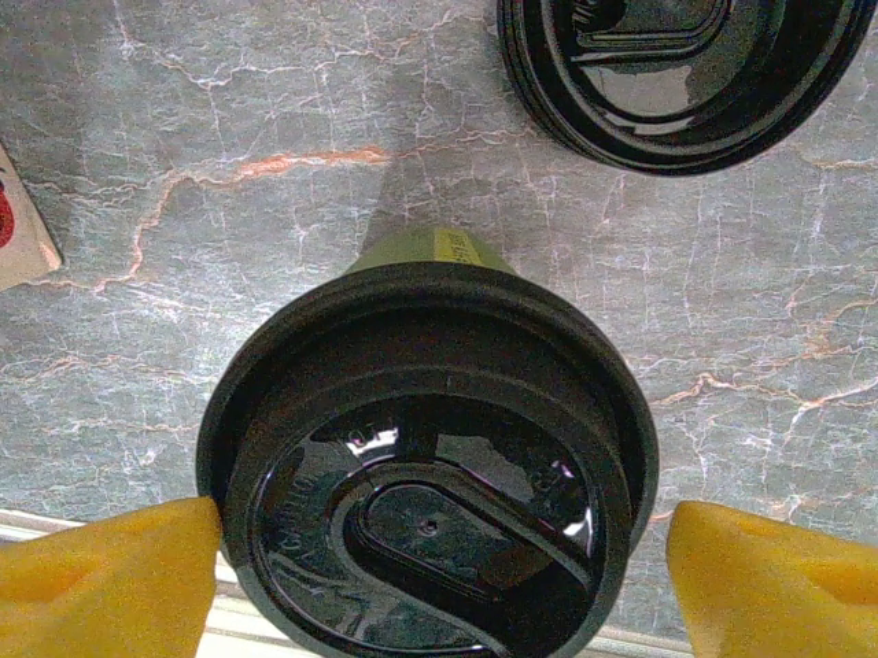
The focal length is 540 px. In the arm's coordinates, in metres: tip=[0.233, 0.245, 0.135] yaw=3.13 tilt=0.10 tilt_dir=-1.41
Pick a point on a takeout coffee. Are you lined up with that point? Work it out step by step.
Takeout coffee: at (427, 480)
Where the gripper would land: (446, 526)
Offset right in the picture ≈ -0.003 m
Offset up in the picture ≈ 0.012 m
Picture right, in the arm's axes = (cos(yaw), sin(yaw)) = (cos(3.13), sin(3.13)) = (-1.000, 0.012)
Picture up, in the arm's axes = (-sin(yaw), cos(yaw)) = (-0.012, -1.000)
Move = offset right × picture right + offset up × picture up = -0.003 × (-1.000, 0.012) + 0.012 × (-0.012, -1.000) = (0.003, -0.012) m
Goal = tip + move = (0.233, 0.245) + (0.003, -0.012) = (0.236, 0.233) m
Length of the move = √(0.003² + (-0.012)²) = 0.012 m
Lined up (within 0.02 m)? 0.012 < 0.02, so yes
